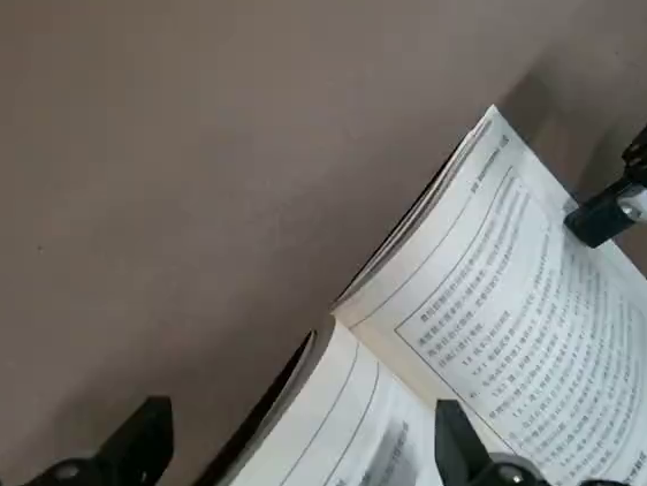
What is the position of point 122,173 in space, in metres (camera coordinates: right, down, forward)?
(-0.078, -0.027, 0.174)

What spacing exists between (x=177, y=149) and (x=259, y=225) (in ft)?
0.149

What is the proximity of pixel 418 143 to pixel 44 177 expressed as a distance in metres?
0.171

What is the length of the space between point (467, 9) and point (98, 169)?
0.779 feet

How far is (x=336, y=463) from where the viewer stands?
5.51 inches

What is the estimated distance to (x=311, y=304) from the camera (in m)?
0.191

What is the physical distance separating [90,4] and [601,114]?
31.5 centimetres

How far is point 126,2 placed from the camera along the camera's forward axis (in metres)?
0.193

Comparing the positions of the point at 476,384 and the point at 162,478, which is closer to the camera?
the point at 162,478

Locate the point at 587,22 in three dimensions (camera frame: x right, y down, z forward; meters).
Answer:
(0.195, -0.163, 0.331)

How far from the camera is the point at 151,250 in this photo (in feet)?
0.561

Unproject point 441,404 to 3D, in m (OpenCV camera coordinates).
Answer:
(0.036, 0.049, 0.132)

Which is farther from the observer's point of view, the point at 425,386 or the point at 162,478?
the point at 425,386

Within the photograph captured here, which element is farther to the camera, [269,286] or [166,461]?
[269,286]

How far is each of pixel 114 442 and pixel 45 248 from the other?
0.082m

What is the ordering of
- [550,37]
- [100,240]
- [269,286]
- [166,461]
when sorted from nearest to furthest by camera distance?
1. [166,461]
2. [100,240]
3. [269,286]
4. [550,37]

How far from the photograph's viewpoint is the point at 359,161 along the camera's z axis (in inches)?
8.64

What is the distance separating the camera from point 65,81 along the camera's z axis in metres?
0.175

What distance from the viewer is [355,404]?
151 millimetres

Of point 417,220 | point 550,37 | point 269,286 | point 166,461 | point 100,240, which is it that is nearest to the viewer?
point 166,461

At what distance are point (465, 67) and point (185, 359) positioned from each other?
22.4 cm

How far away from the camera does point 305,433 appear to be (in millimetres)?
138

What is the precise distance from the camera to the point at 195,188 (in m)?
0.184
